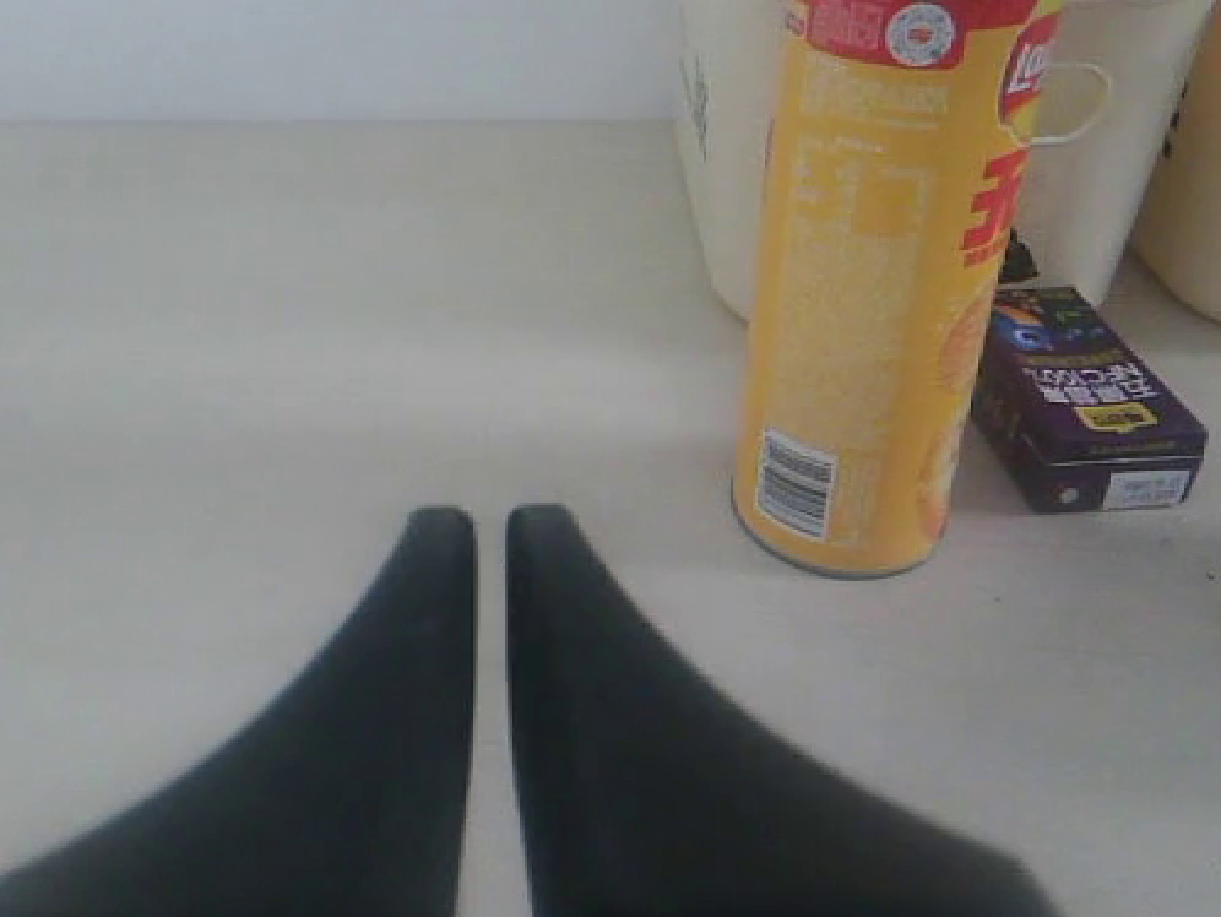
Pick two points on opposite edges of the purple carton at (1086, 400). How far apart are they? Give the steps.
True size: about 5.7 cm
Endpoints: (1007, 474), (1135, 355)
Size in the image = sqrt((1135 - 1007)^2 + (474 - 355)^2) = 175 px
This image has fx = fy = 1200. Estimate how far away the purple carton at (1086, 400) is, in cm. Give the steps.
Depth = focal length * true size / size in the image = 1200 * 5.7 / 175 = 39.1 cm
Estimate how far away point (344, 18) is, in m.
0.65
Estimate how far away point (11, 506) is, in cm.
40.8
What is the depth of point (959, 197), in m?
0.30
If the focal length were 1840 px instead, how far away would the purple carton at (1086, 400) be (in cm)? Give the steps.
Depth = focal length * true size / size in the image = 1840 * 5.7 / 175 = 59.9 cm
